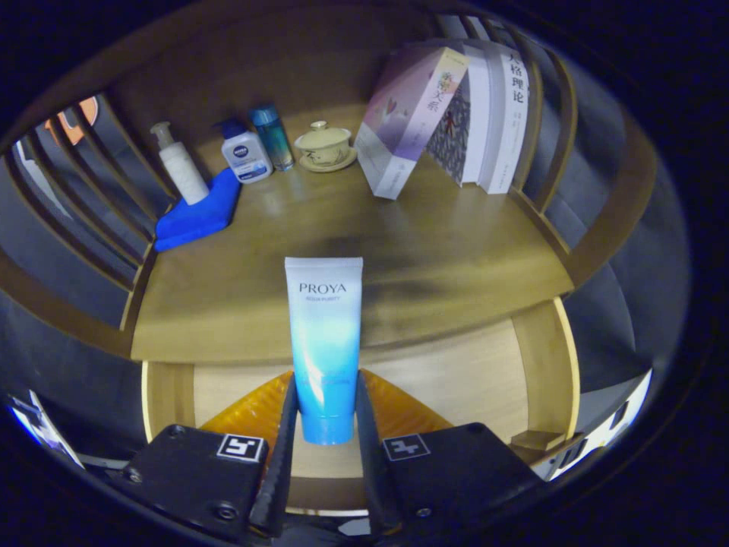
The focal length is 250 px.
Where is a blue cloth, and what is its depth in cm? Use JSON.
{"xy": [201, 213], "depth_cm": 31.2}
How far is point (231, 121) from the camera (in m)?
0.265
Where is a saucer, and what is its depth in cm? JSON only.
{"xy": [329, 169], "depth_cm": 32.4}
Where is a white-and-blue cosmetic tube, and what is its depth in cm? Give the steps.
Pixel: (324, 333)
Opposite edges: (291, 350), (358, 350)
Apparent size = 358 − 291 = 67 px
Physical size ≈ 3.5 cm
Depth = focal length × physical size ÷ apparent size = 250 × 3.5 ÷ 67 = 13.1 cm
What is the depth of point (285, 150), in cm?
34.3
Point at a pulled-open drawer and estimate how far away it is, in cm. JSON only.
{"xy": [467, 372], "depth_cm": 25.0}
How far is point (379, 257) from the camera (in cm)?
23.5
